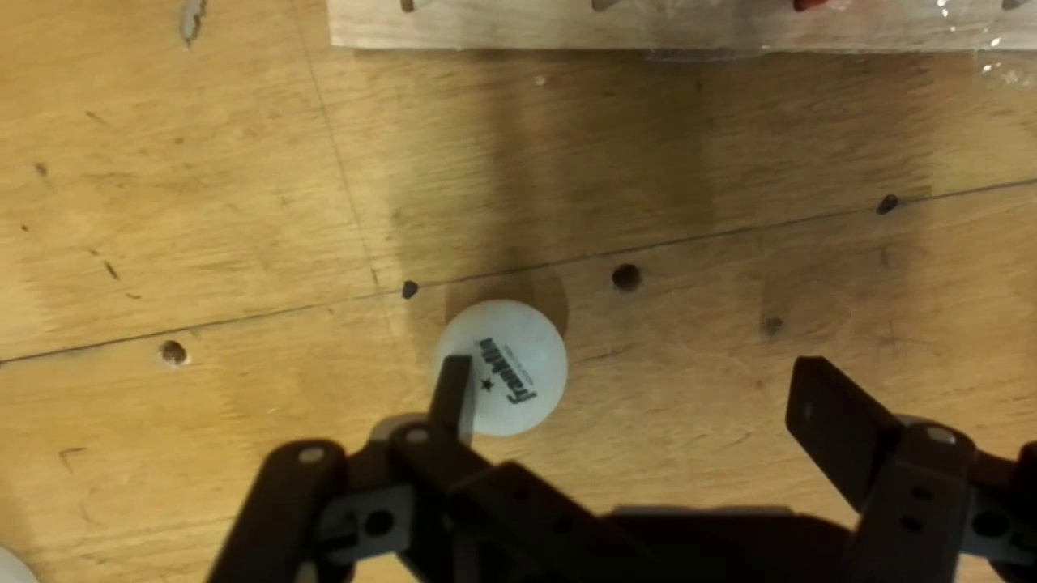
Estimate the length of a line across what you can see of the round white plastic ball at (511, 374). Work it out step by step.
Physical span ≈ 3.9 cm
Edges: (463, 310), (544, 418)
Span in the image = √((544 - 463)² + (418 - 310)²) = 135 px
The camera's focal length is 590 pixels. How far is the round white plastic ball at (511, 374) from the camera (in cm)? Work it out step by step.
Distance from the camera = focal length · physical span / span in the image = 590 · 3.9 / 135 = 17.0 cm
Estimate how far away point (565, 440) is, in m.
0.209
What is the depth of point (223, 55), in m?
0.175
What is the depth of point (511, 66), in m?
0.169
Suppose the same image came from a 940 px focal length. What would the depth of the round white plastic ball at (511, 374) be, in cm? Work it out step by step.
Distance from the camera = focal length · physical span / span in the image = 940 · 3.9 / 135 = 27.2 cm
